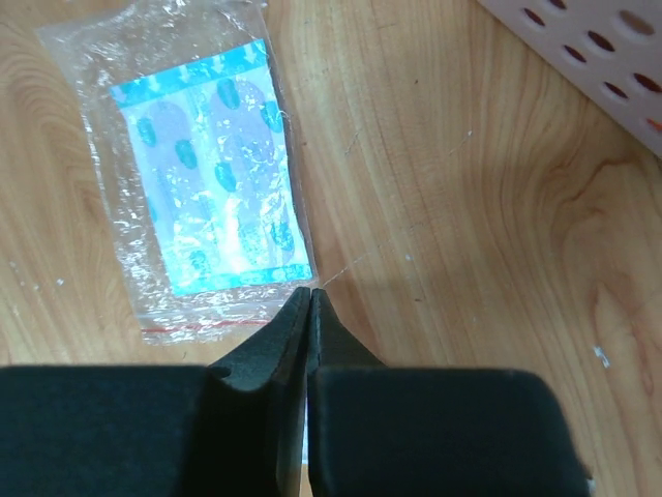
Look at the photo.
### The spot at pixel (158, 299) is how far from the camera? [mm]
178 mm

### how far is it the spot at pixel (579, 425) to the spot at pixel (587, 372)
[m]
0.023 m

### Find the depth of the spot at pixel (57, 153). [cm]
17.1 cm

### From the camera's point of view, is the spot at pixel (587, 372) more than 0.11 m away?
Yes

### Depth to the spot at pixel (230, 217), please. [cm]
16.2 cm

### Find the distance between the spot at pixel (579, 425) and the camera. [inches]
6.2 in

